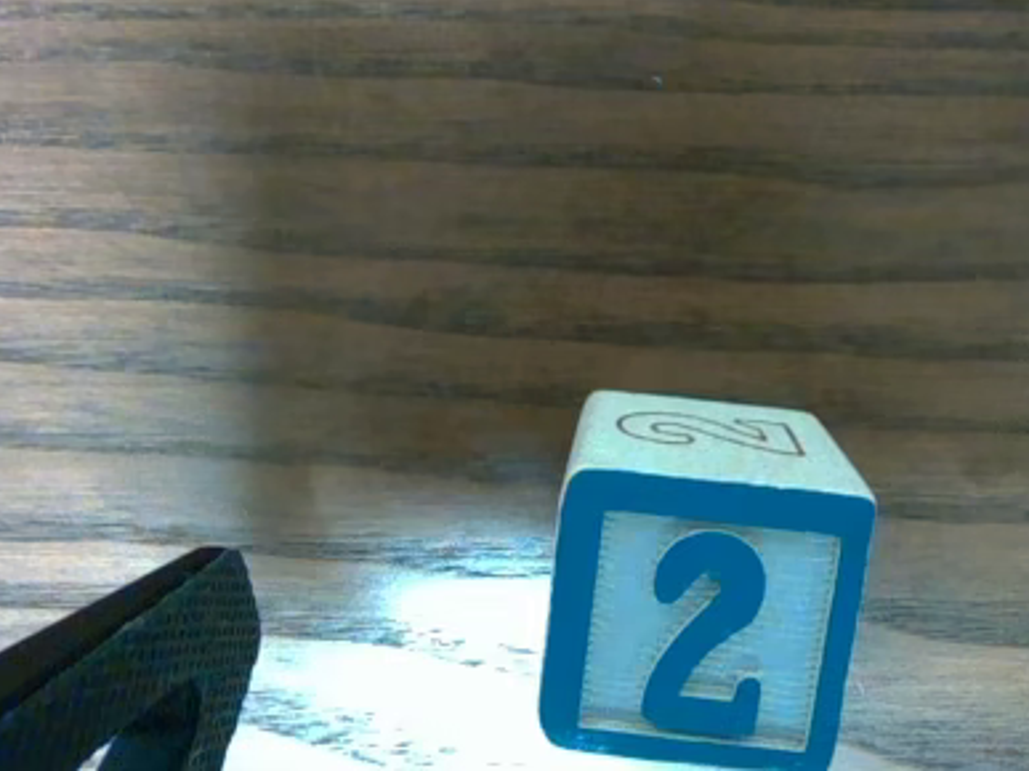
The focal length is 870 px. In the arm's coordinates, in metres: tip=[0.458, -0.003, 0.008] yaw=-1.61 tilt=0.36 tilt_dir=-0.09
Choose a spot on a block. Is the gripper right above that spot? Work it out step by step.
Block: pixel (716, 503)
Spot straight below the gripper: (632, 599)
Offset right in the image ≈ 0.007 m
Offset up in the image ≈ 0.016 m
Image right, in the arm's axes = (cos(yaw), sin(yaw)) = (cos(-1.61), sin(-1.61)) = (-0.039, -0.999)
Image up, in the arm's axes = (-sin(yaw), cos(yaw)) = (0.999, -0.039)
Move = offset right × image right + offset up × image up = 0.007 × (-0.039, -0.999) + 0.016 × (0.999, -0.039) = (0.016, -0.008) m
New position = tip + move = (0.458, -0.003) + (0.016, -0.008) = (0.474, -0.011) m
Length of the move = √(0.016² + (-0.008)²) = 0.018 m
Lined up (within 0.02 m)? 0.018 < 0.02, so yes
